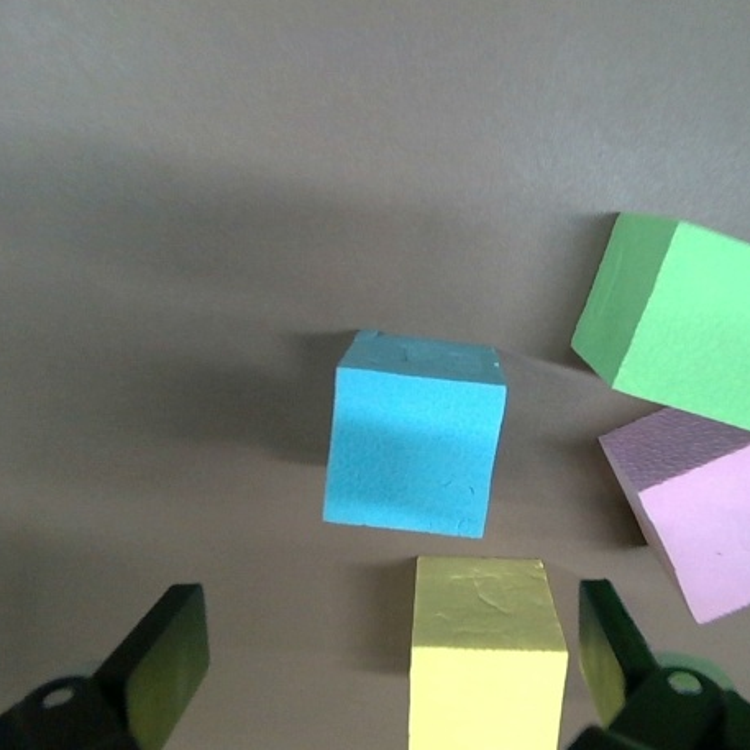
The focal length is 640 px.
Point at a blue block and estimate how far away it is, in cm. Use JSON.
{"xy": [419, 404], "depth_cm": 21.1}
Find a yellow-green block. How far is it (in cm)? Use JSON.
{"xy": [488, 660], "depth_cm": 24.2}
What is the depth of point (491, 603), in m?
0.271
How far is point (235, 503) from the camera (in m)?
0.290
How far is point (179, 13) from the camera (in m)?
0.239
